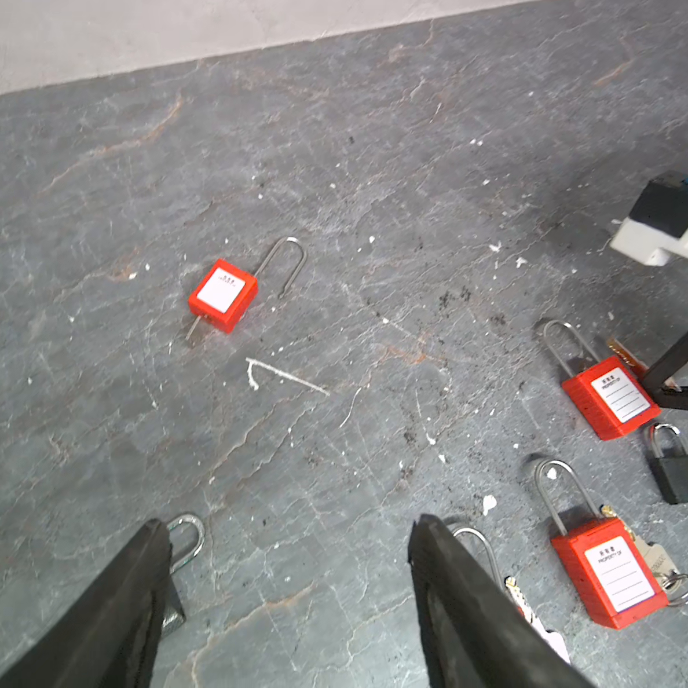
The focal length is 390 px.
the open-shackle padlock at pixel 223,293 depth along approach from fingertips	22.6 cm
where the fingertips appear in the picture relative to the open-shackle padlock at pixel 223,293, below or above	below
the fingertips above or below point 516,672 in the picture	above
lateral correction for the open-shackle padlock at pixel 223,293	left
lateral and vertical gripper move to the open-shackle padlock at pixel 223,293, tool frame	4.9 cm to the left, 3.2 cm down
